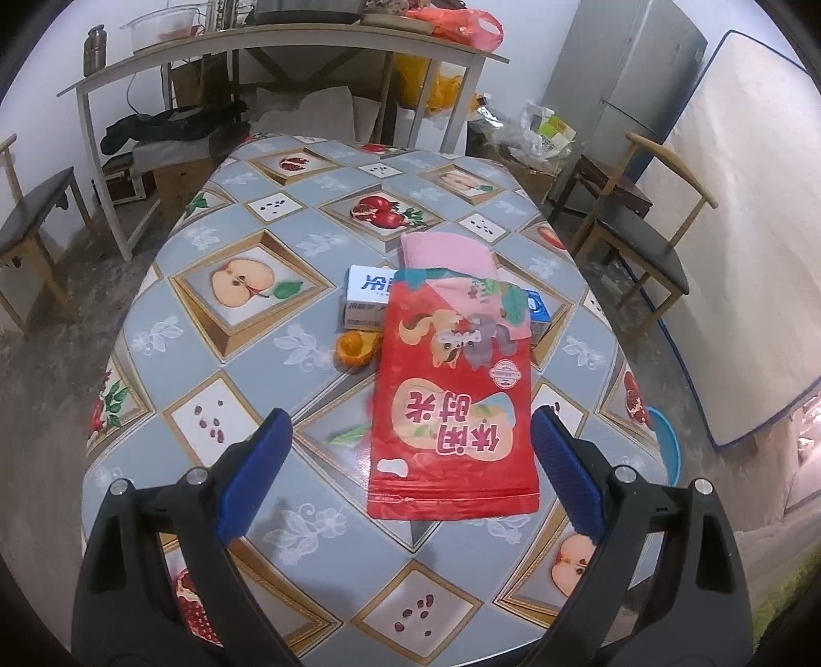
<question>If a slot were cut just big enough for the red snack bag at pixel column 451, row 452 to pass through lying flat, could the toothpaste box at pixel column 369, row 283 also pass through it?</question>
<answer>Yes.</answer>
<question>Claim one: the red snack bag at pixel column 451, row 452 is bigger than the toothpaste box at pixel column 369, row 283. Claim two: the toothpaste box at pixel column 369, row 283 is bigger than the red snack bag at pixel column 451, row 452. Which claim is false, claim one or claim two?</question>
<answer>Claim two.</answer>
